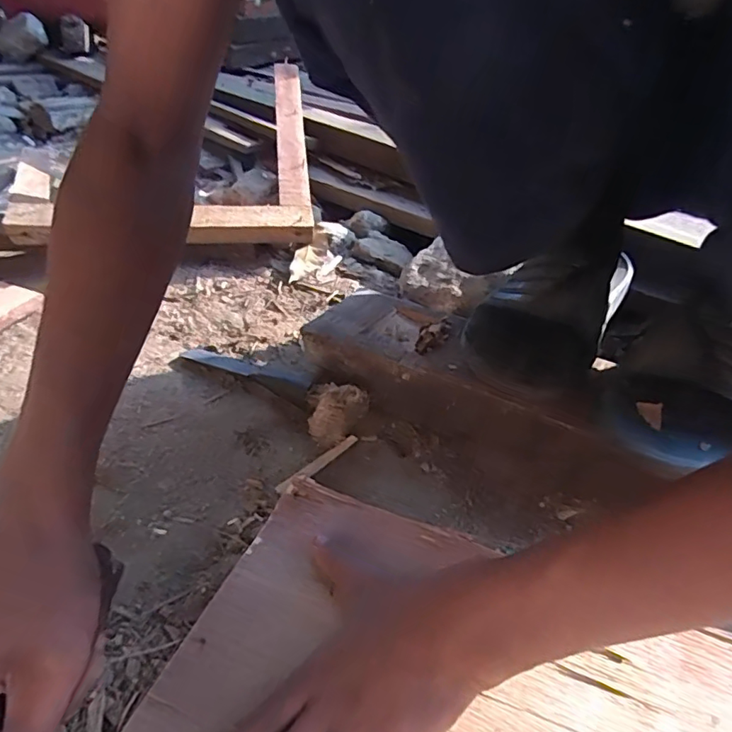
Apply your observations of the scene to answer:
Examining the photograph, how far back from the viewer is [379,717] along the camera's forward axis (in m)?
0.26

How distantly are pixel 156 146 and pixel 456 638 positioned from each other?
1.041ft

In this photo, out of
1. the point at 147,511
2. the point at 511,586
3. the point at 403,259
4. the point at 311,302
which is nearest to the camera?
the point at 511,586

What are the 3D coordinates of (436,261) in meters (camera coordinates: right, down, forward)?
(0.082, -0.122, 0.608)

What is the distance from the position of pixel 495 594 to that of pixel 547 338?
0.22 metres

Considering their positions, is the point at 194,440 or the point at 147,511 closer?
the point at 147,511

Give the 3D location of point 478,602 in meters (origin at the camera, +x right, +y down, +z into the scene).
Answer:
(0.056, 0.119, 0.261)

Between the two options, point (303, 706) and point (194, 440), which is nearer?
point (303, 706)

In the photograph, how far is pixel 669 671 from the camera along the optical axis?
29.5 cm

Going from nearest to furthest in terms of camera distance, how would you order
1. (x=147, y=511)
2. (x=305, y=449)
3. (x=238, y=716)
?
(x=238, y=716) → (x=147, y=511) → (x=305, y=449)

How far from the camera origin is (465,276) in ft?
1.89

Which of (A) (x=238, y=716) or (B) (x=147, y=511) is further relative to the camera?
(B) (x=147, y=511)

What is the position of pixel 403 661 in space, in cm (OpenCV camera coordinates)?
(1.9, 15.4, 27.0)

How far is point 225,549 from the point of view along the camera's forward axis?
376 mm

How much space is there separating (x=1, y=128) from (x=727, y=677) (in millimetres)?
1575

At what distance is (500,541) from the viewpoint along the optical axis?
0.37 m

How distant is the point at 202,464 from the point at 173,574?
0.10 meters

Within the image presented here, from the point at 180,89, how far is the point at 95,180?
0.07 meters

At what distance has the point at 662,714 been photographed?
0.913ft

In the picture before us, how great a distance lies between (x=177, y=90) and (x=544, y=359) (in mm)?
306

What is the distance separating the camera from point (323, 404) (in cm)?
43.0

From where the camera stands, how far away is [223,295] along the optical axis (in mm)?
626

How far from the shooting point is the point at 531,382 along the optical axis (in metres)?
0.39
